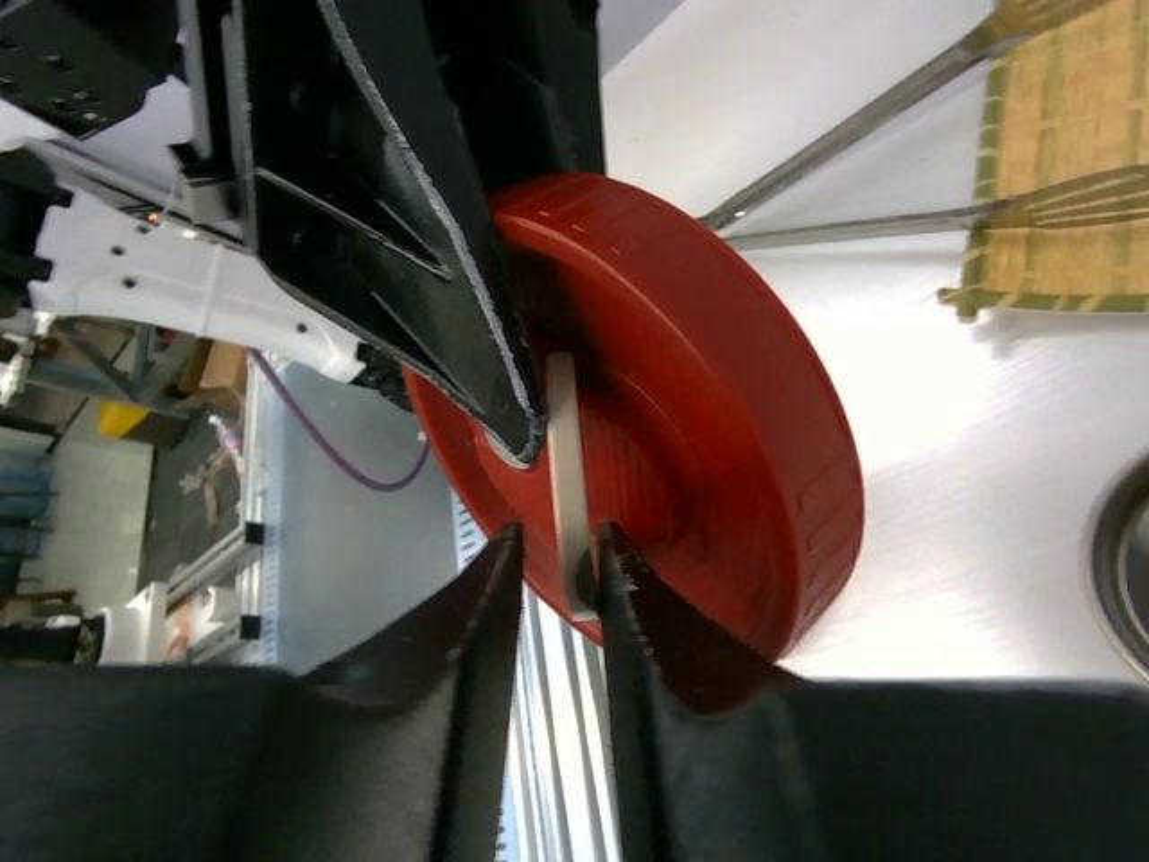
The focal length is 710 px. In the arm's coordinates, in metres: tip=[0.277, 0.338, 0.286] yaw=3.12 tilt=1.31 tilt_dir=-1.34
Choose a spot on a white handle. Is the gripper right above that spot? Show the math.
White handle: at (564, 467)
Where the gripper would land: (939, 615)
Offset right in the picture ≈ 0.018 m (as if seen from straight overhead; perspective puts the point's pixel left of the landing spot)
Offset up in the picture ≈ 0.006 m
Picture right, in the arm's axes = (cos(yaw), sin(yaw)) = (cos(3.12), sin(3.12)) = (-1.000, 0.022)
Picture up, in the arm's axes = (-sin(yaw), cos(yaw)) = (-0.022, -1.000)
Move = offset right × picture right + offset up × picture up = 0.018 × (-1.000, 0.022) + 0.006 × (-0.022, -1.000) = (-0.018, -0.006) m
New position = tip + move = (0.277, 0.338) + (-0.018, -0.006) = (0.259, 0.332) m
Distance to move = √((-0.018)² + (-0.006)²) = 0.019 m
Lined up (within 0.02 m)? 0.019 < 0.02, so yes
